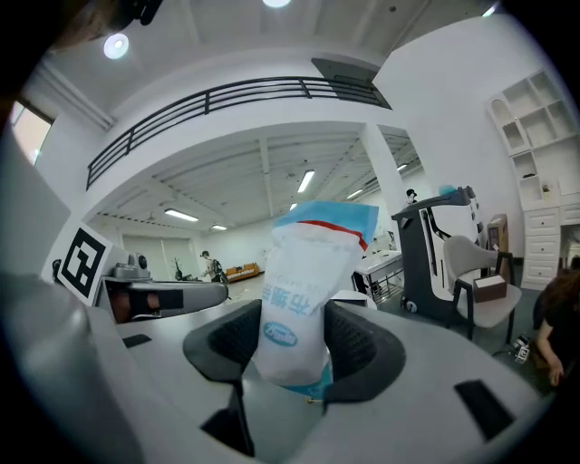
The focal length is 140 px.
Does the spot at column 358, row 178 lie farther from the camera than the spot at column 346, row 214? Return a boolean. True
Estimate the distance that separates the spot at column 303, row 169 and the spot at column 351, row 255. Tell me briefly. Looks like 384 centimeters.
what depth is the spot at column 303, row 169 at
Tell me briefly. 350 centimeters from the camera.
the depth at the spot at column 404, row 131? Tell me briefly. Its depth is about 182 centimeters.
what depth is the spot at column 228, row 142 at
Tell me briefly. Roughly 155 centimeters from the viewpoint.
